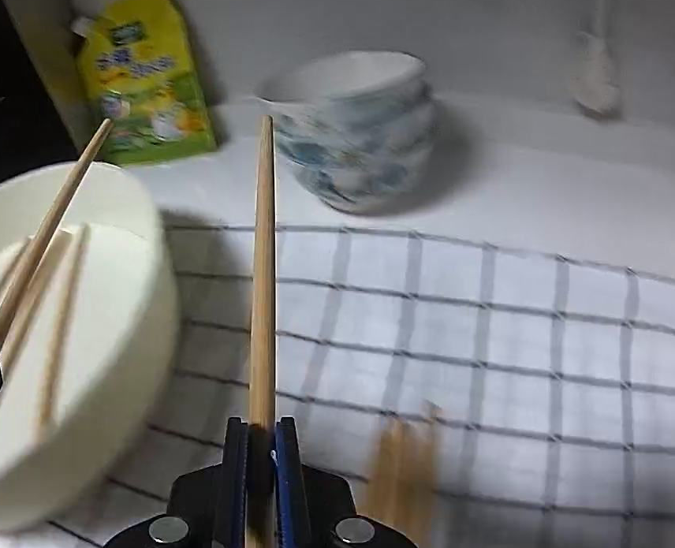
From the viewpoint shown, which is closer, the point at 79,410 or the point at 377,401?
the point at 79,410

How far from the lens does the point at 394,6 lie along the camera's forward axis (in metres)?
0.36

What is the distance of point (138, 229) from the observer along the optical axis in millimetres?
335

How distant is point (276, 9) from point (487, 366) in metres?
0.33

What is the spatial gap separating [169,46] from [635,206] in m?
0.43

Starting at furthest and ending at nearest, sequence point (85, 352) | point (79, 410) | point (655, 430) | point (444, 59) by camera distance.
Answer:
point (444, 59), point (85, 352), point (655, 430), point (79, 410)

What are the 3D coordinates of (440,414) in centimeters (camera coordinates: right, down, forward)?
(5.7, 7.3, 24.9)

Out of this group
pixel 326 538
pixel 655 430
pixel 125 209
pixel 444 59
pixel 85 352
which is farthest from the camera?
pixel 444 59

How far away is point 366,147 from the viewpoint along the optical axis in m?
0.30

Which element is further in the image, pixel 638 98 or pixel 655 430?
pixel 638 98

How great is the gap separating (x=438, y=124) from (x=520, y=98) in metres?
0.08

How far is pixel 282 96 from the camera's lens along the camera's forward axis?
13.48 inches

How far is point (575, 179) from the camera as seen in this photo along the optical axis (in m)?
0.38

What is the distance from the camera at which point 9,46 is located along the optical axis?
33.7 cm

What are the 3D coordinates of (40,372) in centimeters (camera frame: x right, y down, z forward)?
(-18.9, 6.1, 26.4)

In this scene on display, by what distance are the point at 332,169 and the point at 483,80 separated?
0.18 metres

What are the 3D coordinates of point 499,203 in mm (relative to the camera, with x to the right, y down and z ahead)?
(128, -57, 364)

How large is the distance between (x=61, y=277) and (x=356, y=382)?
0.765 ft

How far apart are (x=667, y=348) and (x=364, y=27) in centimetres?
33.0

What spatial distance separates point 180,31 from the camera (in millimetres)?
391

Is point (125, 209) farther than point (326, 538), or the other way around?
point (125, 209)

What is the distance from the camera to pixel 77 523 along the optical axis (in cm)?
21.6

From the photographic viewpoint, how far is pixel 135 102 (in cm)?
43.1
